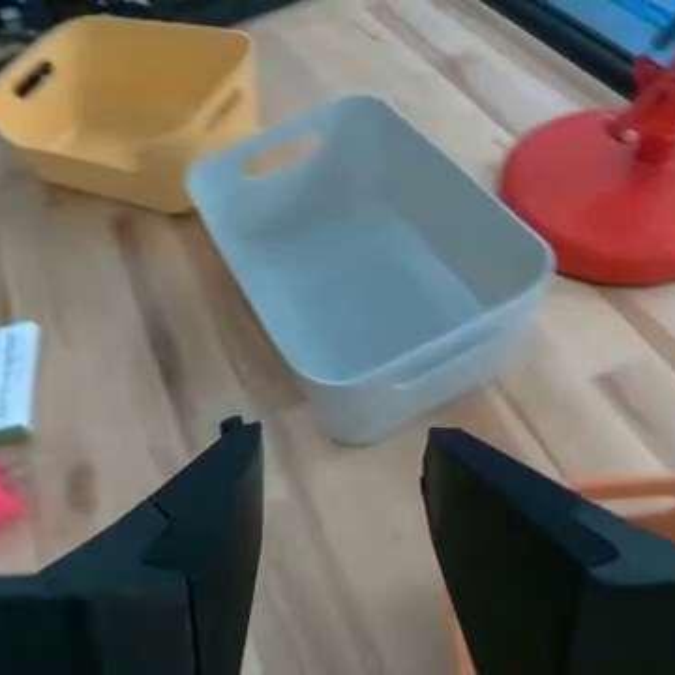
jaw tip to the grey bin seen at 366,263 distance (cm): 31.4
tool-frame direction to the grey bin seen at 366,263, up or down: down
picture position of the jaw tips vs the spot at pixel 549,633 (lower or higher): higher
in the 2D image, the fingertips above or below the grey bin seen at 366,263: below
